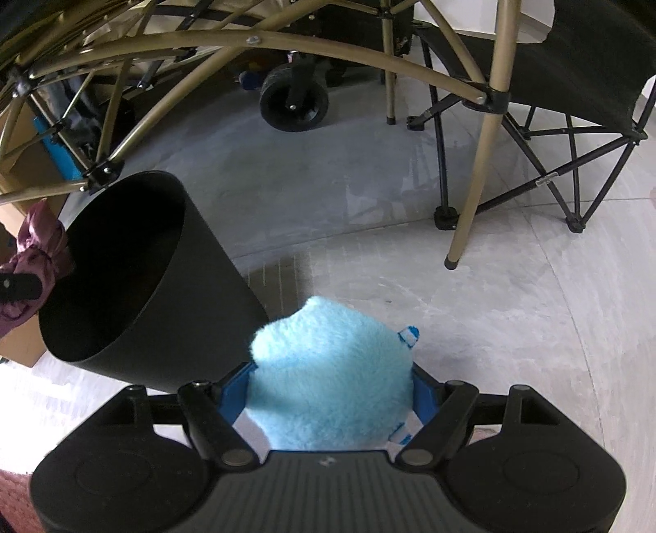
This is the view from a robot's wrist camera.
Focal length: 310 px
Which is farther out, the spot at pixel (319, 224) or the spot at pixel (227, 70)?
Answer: The spot at pixel (227, 70) is the farther one.
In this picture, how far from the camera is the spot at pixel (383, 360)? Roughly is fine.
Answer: The depth is 5 inches.
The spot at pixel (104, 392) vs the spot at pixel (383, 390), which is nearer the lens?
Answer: The spot at pixel (383, 390) sits closer.
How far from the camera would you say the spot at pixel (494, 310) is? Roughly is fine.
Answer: Looks like 17 inches.
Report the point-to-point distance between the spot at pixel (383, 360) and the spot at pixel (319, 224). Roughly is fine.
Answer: Estimated: 18 inches.
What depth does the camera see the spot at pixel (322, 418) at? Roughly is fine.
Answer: 4 inches from the camera.
